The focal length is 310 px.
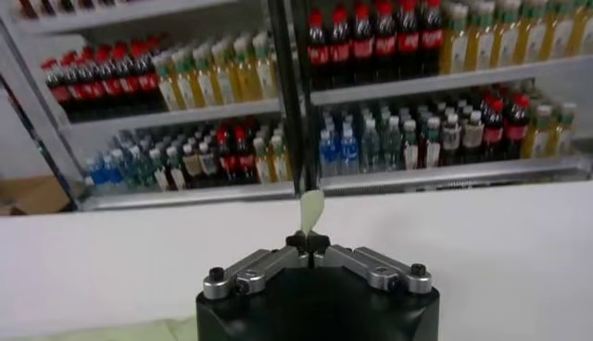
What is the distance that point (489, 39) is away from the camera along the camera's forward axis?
93.9cm

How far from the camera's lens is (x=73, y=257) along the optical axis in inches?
14.57

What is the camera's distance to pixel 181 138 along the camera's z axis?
1328 millimetres

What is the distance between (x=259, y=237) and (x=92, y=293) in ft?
0.592

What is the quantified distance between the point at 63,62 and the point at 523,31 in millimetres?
1584

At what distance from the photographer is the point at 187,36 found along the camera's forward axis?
1.312m

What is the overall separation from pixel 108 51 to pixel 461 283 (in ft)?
4.488

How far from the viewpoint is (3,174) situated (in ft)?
7.274

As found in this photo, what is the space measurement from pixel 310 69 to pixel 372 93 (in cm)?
21.9

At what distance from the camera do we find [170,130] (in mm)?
1413

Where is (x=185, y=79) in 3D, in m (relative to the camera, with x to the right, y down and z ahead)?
(-0.408, -0.339, 1.092)

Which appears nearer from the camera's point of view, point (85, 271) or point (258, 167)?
point (85, 271)

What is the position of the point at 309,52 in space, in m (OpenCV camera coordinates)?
(0.033, -0.399, 1.006)

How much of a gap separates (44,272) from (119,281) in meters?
0.107

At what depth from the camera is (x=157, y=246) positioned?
363 mm

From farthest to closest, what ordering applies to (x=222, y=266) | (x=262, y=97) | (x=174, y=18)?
(x=174, y=18), (x=262, y=97), (x=222, y=266)

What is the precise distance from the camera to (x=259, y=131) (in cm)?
125.0

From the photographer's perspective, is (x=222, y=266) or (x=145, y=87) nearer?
(x=222, y=266)

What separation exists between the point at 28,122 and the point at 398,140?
1.356 metres

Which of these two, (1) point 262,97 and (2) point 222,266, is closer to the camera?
(2) point 222,266

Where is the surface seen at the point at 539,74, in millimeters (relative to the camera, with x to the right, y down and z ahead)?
(740, -307, 940)

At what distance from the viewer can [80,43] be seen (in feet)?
4.592

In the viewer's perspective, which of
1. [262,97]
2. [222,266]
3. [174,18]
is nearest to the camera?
[222,266]
